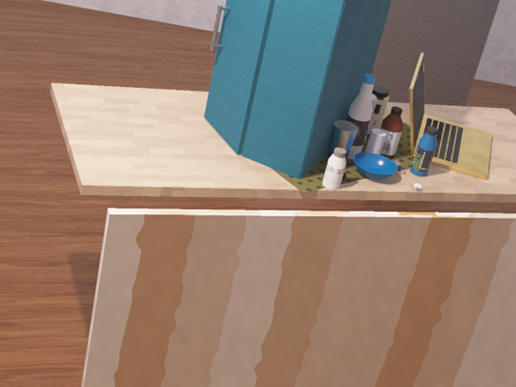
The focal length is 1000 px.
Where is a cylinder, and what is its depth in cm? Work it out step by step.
Pixel: (376, 141)
Opposite edges: (373, 152), (379, 129)
Span in the image = √((379 - 373)² + (152 - 129)²) = 24 px
Actual span ≈ 6.5 cm
Depth = focal length × actual span / span in the image = 1000 × 6.5 / 24 = 270.8 cm
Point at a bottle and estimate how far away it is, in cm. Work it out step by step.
Pixel: (361, 114)
Opposite edges: (348, 113), (369, 119)
Span in the image = √((369 - 348)² + (119 - 113)²) = 22 px
Actual span ≈ 5.7 cm
Depth = focal length × actual span / span in the image = 1000 × 5.7 / 22 = 259.1 cm
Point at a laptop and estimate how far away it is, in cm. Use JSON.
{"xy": [451, 136], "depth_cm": 293.4}
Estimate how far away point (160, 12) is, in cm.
588.2
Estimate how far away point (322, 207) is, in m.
4.340
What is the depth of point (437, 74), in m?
4.426
